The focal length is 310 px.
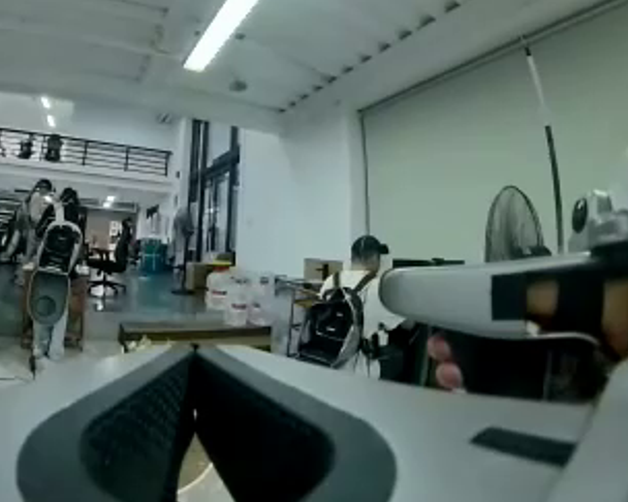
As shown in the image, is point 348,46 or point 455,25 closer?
point 455,25

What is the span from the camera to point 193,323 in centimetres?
312.4

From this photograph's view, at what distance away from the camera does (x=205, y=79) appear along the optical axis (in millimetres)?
2810

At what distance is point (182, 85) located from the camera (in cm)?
288.7

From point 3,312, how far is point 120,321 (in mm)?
1185

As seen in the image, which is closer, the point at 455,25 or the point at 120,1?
the point at 120,1

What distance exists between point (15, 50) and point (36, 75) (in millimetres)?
352

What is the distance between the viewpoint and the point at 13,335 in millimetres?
1997

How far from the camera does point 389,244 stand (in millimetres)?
3220

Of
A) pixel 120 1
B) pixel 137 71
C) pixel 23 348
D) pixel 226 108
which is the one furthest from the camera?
pixel 226 108

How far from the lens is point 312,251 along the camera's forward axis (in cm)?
362.2

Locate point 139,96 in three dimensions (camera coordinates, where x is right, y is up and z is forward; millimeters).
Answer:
(-1751, 1648, 2650)

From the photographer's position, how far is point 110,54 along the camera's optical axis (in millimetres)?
2052

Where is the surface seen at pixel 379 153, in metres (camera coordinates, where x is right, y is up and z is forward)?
(0.691, 0.953, 3.227)

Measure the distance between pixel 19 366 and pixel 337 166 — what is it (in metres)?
3.42

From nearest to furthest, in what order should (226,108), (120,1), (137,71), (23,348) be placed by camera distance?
(120,1) < (23,348) < (137,71) < (226,108)

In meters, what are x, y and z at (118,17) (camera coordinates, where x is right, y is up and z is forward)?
(-1.349, 1.799, 1.621)

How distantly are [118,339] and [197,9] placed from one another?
315.7 cm

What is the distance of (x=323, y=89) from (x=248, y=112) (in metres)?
0.95

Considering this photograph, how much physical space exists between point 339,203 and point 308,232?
55.9cm

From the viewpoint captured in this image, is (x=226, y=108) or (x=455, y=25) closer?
(x=455, y=25)

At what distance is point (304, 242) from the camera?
3719mm

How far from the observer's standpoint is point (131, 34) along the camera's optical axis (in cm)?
185.0
